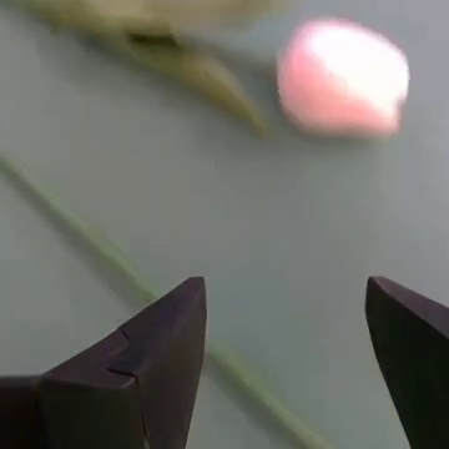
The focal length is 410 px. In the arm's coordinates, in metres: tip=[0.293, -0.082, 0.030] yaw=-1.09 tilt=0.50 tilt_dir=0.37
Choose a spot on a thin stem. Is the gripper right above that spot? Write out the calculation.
Thin stem: pixel (101, 255)
Spot straight below the gripper: (280, 290)
Gap right in the image ~ -0.064 m
Gap up in the image ~ 0.012 m
Image right, in the arm's axes = (cos(yaw), sin(yaw)) = (cos(-1.09), sin(-1.09)) = (0.462, -0.887)
Image up, in the arm's axes = (-sin(yaw), cos(yaw)) = (0.887, 0.462)
Move = gap right * image right + gap up * image up = -0.064 * (0.462, -0.887) + 0.012 * (0.887, 0.462) = (-0.019, 0.062) m
Goal = tip + move = (0.293, -0.082) + (-0.019, 0.062) = (0.274, -0.020) m
Length of the move = sqrt((-0.019)**2 + 0.062**2) = 0.065 m
Lined up (within 0.02 m)? 0.065 >= 0.02, so no
